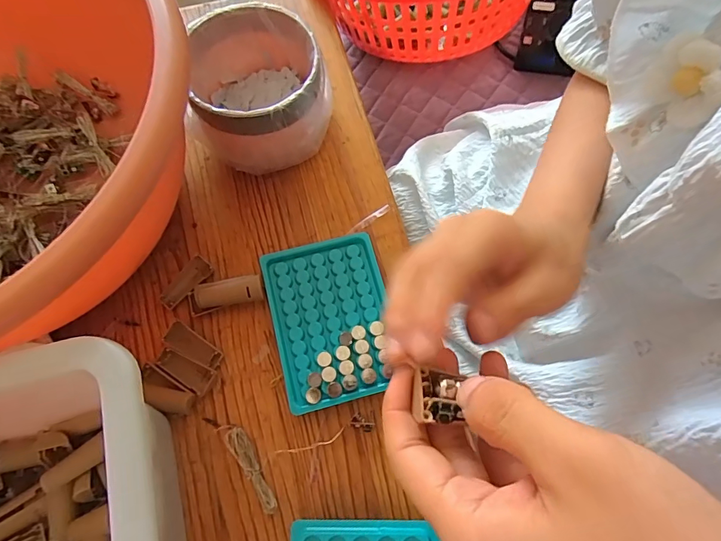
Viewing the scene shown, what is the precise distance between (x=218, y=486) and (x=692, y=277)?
1.083 feet

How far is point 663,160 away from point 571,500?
18.6 centimetres

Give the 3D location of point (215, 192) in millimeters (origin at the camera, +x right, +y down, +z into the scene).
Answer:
(-133, -72, 394)

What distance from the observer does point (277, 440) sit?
32.7 cm

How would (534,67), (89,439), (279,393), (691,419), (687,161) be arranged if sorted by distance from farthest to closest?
(534,67) > (279,393) > (89,439) > (691,419) > (687,161)

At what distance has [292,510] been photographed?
313mm

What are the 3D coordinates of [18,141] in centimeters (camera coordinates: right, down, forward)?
(-30.4, -11.5, 38.2)

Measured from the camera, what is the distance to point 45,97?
0.403 meters

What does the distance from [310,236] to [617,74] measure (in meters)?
0.251

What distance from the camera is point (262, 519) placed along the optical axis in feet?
1.015

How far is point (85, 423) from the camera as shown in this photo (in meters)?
0.288

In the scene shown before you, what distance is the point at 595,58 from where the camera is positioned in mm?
289

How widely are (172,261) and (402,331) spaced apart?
0.930 feet

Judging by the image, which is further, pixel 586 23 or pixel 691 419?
pixel 586 23

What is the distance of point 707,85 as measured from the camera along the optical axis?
190 mm

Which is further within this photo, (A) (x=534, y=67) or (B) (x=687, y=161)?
(A) (x=534, y=67)

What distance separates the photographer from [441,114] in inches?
21.26

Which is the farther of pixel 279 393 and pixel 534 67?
pixel 534 67

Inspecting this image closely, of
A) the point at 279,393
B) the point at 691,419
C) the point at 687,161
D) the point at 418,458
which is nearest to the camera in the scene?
the point at 418,458

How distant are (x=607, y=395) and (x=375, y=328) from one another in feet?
0.544

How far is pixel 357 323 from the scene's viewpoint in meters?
0.350

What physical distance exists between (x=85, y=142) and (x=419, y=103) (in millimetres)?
372

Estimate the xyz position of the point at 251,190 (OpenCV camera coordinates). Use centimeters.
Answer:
(-10.2, -7.5, 40.1)
